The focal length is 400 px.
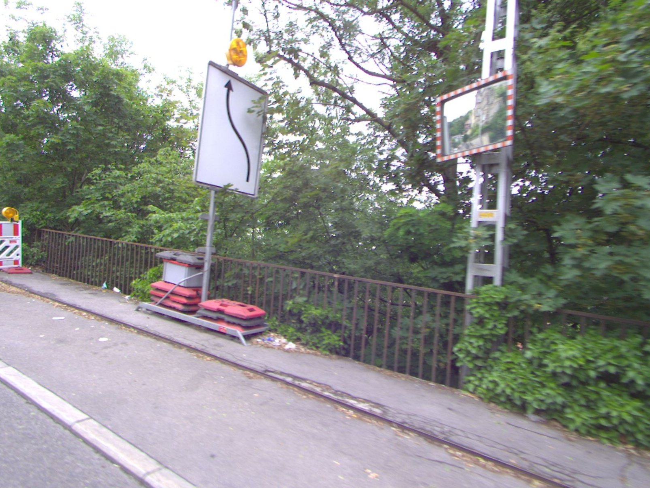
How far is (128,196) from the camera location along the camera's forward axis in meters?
8.80

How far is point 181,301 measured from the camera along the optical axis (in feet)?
18.3

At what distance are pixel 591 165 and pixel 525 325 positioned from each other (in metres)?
1.67

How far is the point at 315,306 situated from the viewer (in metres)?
5.27

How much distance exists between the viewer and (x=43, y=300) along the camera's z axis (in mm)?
6254

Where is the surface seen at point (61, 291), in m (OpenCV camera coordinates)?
(-4.61, 0.81, 6.80)

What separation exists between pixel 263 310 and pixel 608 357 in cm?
407

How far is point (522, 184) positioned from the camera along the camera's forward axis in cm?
473

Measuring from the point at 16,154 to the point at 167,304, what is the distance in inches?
244

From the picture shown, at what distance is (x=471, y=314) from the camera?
4280mm

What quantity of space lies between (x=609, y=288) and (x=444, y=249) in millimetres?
1813

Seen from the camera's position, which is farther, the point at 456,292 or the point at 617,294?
the point at 456,292

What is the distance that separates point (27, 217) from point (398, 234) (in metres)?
8.43

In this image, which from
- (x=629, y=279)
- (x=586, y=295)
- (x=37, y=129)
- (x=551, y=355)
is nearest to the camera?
(x=629, y=279)

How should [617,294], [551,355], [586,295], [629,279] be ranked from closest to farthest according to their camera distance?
[629,279], [551,355], [617,294], [586,295]

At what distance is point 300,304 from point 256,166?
234cm

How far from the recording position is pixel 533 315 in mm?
3880

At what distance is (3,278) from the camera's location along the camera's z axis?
7.54 metres

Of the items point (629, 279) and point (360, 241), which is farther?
point (360, 241)

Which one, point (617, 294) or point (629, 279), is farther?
point (617, 294)

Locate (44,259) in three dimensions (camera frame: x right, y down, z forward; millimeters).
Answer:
(-6387, 336, 8823)

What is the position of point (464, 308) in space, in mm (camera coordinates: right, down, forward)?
(1723, 764, 5012)

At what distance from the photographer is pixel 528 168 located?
5.04m
